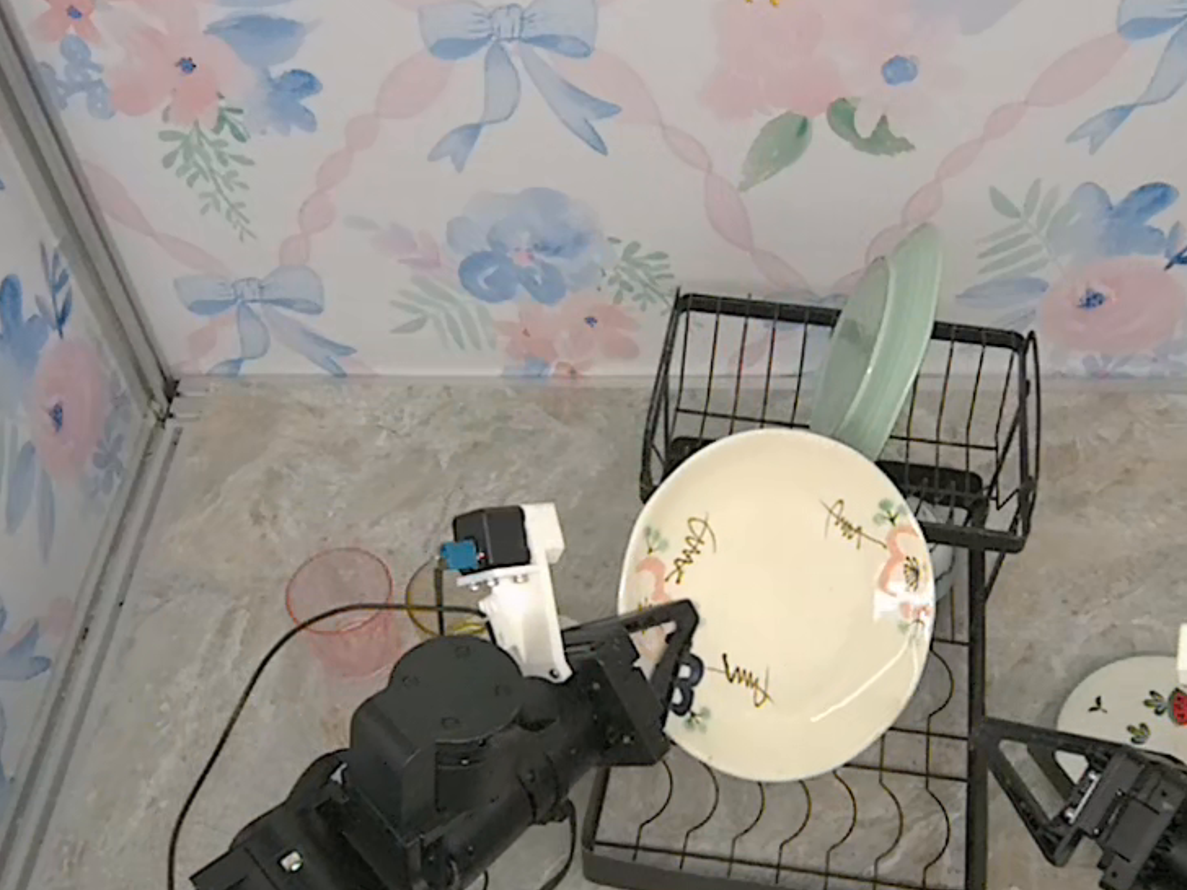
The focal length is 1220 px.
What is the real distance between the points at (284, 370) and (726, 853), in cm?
69.1
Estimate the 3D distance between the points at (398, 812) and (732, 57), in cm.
72.4
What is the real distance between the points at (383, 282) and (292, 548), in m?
0.271
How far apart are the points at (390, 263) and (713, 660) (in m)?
0.632
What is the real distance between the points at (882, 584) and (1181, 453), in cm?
59.9
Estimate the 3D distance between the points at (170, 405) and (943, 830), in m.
0.857
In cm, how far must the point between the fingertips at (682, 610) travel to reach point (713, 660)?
3.4
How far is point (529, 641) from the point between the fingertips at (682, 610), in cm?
11.1
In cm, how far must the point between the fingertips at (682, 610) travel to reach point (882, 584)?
12.5
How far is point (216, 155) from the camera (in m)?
1.065
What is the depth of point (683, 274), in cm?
117.3
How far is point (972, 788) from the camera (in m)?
0.926
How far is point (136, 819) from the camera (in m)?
0.935
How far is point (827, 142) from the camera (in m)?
1.061
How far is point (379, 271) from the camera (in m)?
1.161
